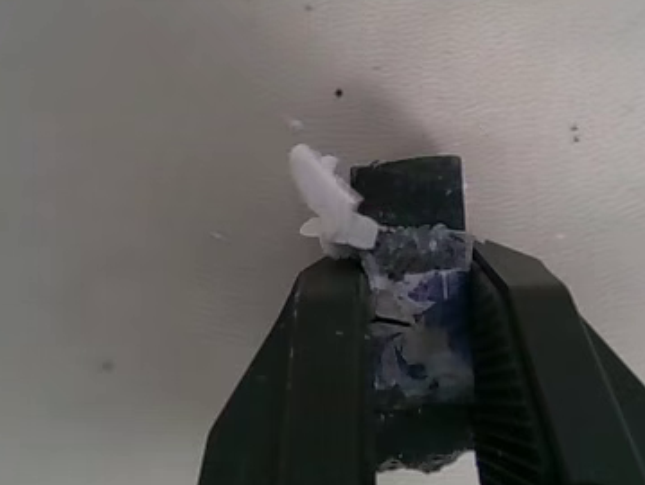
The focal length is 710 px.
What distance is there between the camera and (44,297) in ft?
0.334

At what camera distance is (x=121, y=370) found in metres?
0.103

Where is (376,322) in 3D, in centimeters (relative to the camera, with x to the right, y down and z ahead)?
(0.7, 0.9, 8.6)

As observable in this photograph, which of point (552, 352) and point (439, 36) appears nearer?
point (552, 352)

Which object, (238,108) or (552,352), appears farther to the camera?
(238,108)

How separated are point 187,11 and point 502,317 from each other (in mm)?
58

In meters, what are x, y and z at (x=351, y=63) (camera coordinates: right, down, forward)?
(0.004, -0.025, 0.098)

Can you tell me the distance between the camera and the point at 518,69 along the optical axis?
3.91 inches

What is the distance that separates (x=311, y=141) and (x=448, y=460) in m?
0.046

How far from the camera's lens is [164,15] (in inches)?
3.73

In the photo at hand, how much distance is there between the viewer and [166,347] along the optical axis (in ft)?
0.336

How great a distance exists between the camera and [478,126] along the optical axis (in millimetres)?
101

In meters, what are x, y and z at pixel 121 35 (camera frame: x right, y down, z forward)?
(-0.027, -0.028, 0.095)

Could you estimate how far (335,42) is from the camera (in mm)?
97

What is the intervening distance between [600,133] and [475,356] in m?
0.042

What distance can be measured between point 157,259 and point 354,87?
0.120 feet

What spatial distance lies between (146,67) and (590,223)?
68 millimetres

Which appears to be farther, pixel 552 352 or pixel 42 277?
pixel 42 277

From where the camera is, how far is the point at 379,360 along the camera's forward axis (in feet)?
0.281

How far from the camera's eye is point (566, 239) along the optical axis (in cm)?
10.5

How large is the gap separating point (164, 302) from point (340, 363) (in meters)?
0.041
